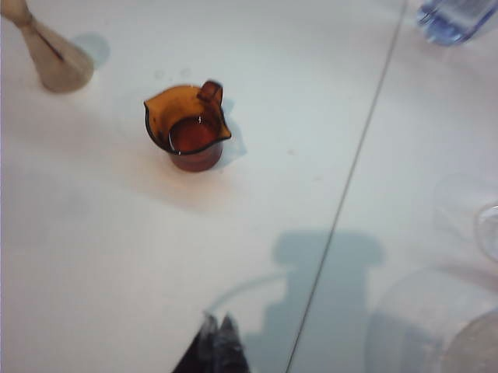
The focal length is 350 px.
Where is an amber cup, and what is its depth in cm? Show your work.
Position in the image: (185, 124)
Edges: (179, 85), (196, 171)
Span in the image = sqrt((196 - 179)^2 + (171 - 85)^2) = 88 px
True span ≈ 7.5 cm
Distance = focal length * true span / span in the image = 350 * 7.5 / 88 = 29.8 cm
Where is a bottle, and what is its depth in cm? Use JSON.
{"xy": [448, 22], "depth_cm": 34.8}
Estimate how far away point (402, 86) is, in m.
0.35
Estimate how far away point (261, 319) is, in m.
0.29
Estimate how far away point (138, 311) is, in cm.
28.8
